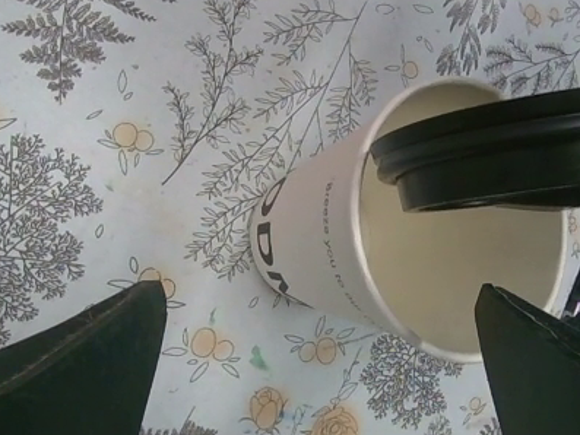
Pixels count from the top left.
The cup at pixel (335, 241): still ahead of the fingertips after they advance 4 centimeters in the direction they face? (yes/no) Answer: No
